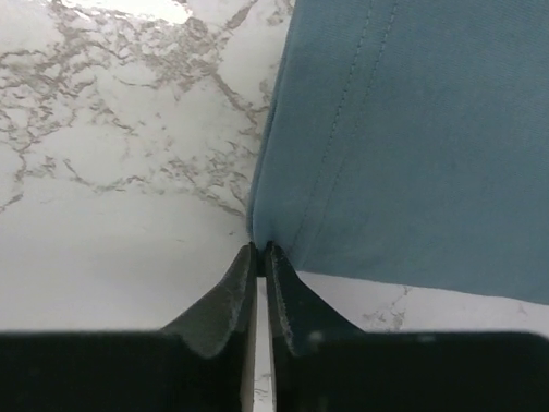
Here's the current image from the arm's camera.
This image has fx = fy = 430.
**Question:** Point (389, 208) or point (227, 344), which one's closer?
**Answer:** point (227, 344)

